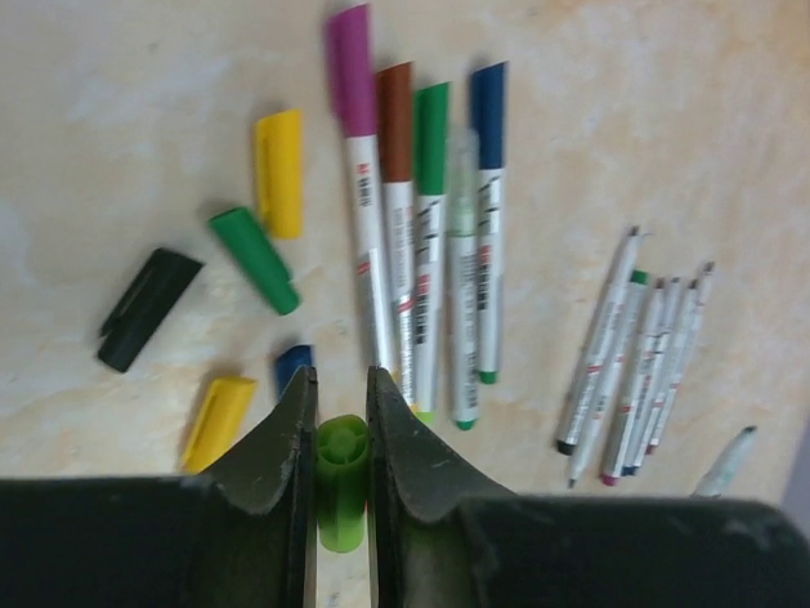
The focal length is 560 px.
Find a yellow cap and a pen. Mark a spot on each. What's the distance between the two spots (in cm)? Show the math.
Yellow cap: pixel (280, 128), depth ≈ 17.6 cm
Pen: pixel (488, 77), depth ≈ 22.0 cm
Offset in the image plane ≈ 8.5 cm
Depth offset = 22.0 - 17.6 = 4.4 cm
Total distance = √(offset in the image plane² + depth offset²) = √(8.5² + 4.4²) = 9.6 cm
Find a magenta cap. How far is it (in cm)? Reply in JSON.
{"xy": [352, 84], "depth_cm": 18.8}
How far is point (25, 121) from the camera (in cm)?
14.7
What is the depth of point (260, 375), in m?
0.204
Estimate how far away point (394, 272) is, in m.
0.217
